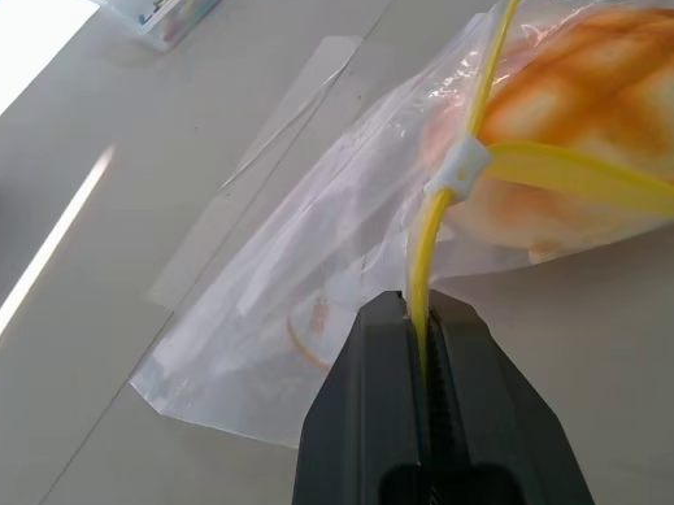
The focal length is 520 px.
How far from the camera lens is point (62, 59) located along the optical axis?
523 mm

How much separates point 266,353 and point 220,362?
23 mm

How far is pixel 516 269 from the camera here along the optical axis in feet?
0.511

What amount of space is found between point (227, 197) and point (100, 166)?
0.469 ft

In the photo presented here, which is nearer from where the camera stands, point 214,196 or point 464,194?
point 464,194

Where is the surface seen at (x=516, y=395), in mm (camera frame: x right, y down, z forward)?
(24, 19, 67)

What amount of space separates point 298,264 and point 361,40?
145 mm

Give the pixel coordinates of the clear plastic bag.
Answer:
(335, 277)

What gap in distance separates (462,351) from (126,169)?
312 millimetres

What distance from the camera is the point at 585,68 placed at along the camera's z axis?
12.6cm

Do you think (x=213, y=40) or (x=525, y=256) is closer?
(x=525, y=256)

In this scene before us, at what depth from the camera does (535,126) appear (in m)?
0.123

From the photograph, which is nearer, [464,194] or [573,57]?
[464,194]

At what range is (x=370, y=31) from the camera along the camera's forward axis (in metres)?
0.283

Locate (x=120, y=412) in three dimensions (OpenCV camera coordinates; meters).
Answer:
(-0.091, 0.067, 0.217)

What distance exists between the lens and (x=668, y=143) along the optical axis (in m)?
0.117

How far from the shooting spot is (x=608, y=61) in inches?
4.88

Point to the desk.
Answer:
[140, 497]

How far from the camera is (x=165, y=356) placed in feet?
0.724
